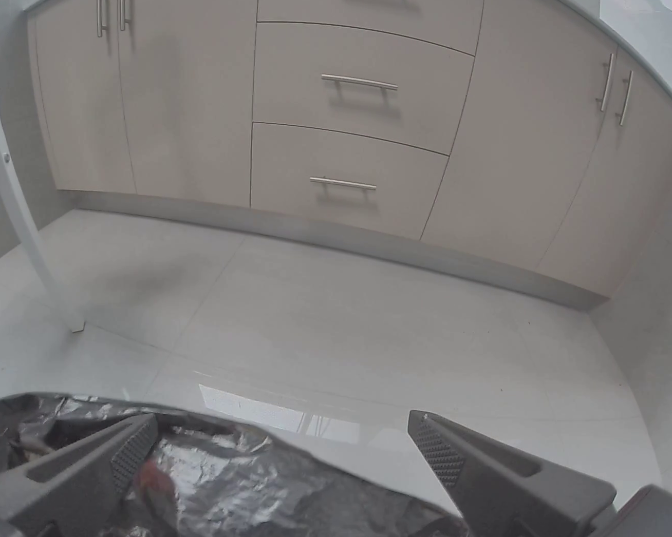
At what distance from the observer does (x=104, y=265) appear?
0.530 m

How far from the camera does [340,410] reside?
398mm

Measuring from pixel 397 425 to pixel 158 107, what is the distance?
2.826 ft

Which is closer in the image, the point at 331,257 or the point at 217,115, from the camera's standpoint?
the point at 217,115

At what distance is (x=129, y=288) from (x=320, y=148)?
0.551 meters

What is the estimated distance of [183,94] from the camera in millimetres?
500

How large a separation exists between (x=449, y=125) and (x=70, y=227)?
1165 mm

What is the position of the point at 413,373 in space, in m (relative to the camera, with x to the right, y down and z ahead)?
(0.153, 0.196, 0.489)

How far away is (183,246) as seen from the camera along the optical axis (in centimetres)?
66.5

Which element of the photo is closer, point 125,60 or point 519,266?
point 125,60

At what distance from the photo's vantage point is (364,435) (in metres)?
0.372

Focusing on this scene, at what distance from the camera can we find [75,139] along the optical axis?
52.9 centimetres

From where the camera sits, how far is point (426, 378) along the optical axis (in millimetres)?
487

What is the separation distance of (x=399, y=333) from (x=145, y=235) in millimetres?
758

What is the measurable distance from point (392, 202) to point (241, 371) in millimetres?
505

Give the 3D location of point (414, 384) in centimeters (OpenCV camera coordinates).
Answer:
(15.2, 21.1, 47.0)

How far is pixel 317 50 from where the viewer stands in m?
0.461

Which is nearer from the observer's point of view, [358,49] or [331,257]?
[358,49]

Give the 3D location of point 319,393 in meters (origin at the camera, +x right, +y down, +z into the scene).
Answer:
(-0.021, 0.207, 0.415)

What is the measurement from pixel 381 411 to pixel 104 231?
0.924 meters

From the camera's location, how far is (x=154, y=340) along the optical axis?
0.410 m
